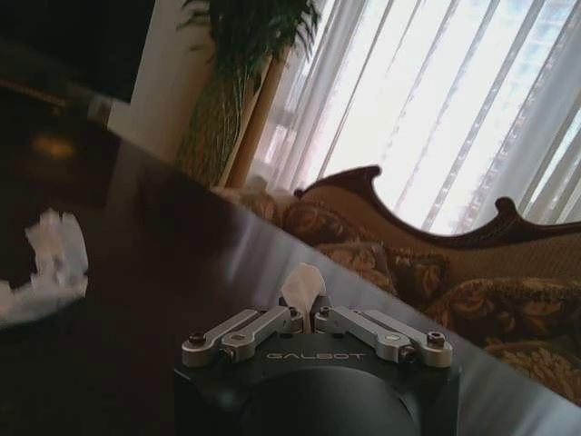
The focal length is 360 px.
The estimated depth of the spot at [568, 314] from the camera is 3.5 feet.
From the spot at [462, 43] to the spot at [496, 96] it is 1.2 feet.
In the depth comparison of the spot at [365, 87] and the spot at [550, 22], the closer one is the spot at [550, 22].
